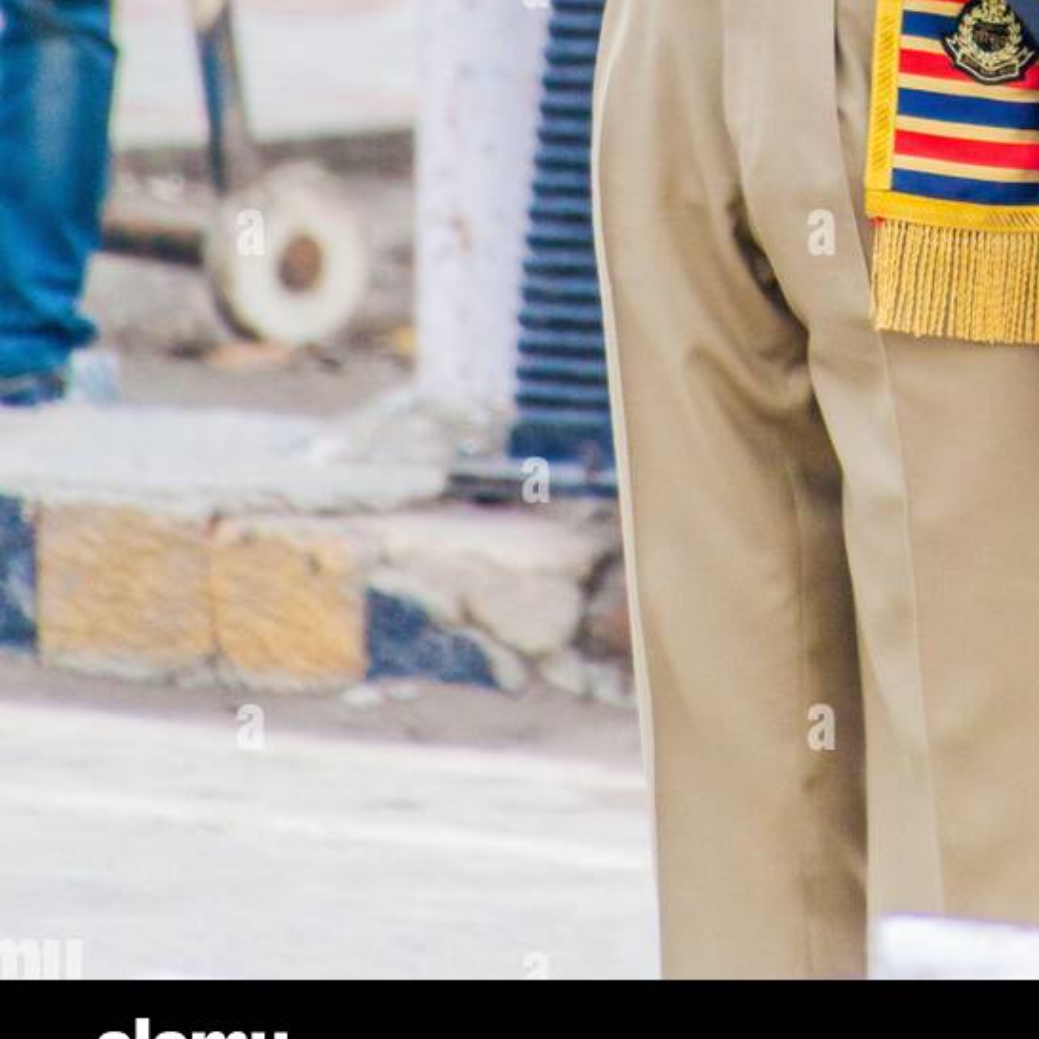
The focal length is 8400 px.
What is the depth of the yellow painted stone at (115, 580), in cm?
1050.0
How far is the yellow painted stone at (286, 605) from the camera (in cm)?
1043.0
